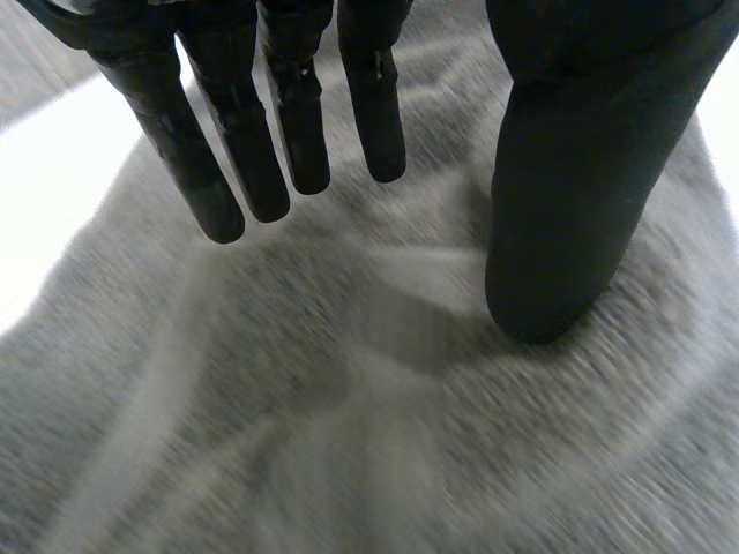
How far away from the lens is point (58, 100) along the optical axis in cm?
53.8

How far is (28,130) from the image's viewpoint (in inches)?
19.64

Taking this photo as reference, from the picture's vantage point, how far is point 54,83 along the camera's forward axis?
539mm

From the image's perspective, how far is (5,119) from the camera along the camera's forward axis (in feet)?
1.686

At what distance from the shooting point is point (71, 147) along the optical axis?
450 millimetres

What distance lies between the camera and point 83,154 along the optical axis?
43.4cm

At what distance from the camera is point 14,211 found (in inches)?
15.39

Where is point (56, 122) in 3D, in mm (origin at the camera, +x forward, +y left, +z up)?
(498, 349, 176)

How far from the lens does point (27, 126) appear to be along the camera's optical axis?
50.8cm

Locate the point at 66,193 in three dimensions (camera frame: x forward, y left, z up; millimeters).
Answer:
(392, 265, 77)

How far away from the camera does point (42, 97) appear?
534mm
